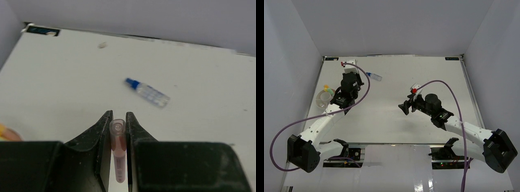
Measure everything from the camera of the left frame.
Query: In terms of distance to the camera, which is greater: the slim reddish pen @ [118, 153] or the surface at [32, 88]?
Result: surface at [32, 88]
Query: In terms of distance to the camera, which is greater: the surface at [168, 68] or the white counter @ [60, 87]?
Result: surface at [168, 68]
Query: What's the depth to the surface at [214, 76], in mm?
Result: 507
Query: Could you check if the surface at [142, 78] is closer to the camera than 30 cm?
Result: No.
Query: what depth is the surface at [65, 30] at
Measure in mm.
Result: 547
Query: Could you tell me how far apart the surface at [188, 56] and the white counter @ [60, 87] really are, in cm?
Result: 41.6
